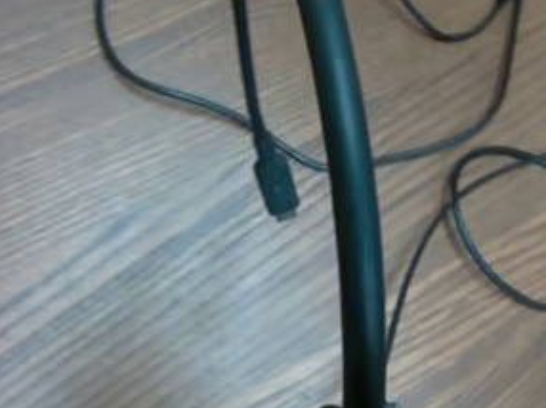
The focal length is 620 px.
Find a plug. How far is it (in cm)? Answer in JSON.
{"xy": [275, 180], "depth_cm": 38.2}
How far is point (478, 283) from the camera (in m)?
0.411
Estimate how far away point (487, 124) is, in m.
0.440
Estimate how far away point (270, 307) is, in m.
0.366
